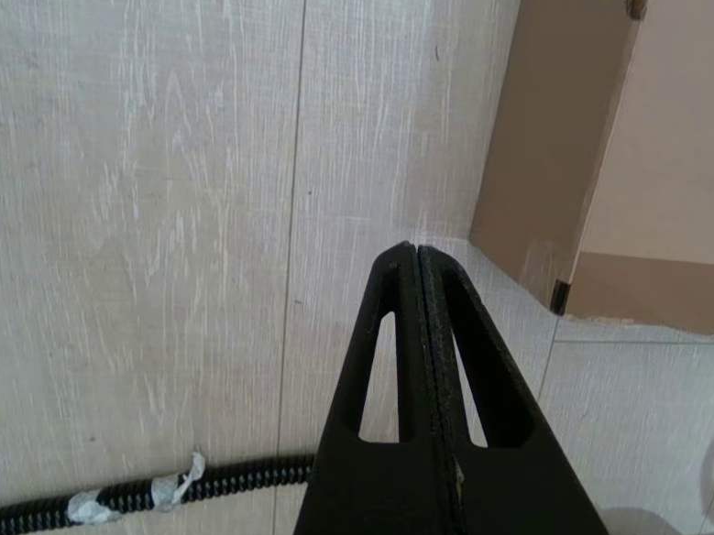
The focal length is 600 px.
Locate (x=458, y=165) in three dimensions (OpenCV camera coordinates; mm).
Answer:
(66, -66, 390)

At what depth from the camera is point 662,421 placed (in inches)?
19.27

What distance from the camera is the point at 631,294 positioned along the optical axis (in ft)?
1.127

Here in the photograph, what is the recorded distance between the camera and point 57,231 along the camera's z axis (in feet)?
1.198

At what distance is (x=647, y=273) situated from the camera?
40.0 cm

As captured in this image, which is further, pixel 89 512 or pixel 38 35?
pixel 89 512

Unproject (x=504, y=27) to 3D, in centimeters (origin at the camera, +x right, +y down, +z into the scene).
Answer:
(8.9, -14.6, 36.6)

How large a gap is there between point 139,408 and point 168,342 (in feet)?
0.180

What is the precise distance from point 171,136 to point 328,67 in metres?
0.101

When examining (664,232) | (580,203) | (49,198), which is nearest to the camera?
(580,203)

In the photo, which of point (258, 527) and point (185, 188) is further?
point (258, 527)

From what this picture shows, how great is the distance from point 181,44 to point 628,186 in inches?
11.80

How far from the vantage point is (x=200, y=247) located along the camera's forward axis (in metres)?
0.382

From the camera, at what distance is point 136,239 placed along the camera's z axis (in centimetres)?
37.4

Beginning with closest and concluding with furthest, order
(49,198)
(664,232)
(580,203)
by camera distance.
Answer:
(580,203)
(49,198)
(664,232)

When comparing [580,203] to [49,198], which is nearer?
[580,203]

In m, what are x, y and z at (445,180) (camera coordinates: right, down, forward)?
(0.058, -0.056, 0.392)

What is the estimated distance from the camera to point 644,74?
38.3 cm

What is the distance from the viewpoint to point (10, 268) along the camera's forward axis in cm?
36.8

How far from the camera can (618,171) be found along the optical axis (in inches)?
15.82

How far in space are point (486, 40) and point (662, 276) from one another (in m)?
0.193

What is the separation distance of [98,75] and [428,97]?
0.630 feet

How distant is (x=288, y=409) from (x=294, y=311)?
7.7cm
